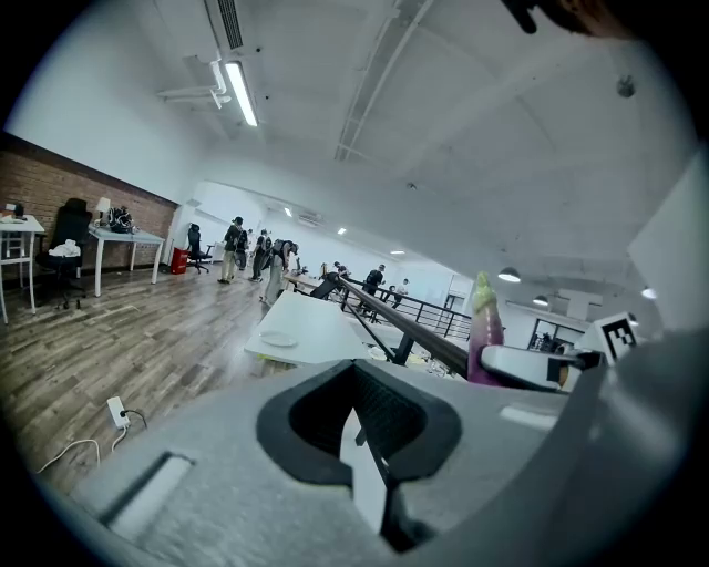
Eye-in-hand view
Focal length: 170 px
distance camera to pixel <469, 198> = 320 cm
distance camera to pixel <414, 193> = 351 cm
distance camera to pixel <235, 378> = 117 cm
distance camera to pixel <264, 174> = 296 cm
distance camera to pixel <496, 268> = 458 cm
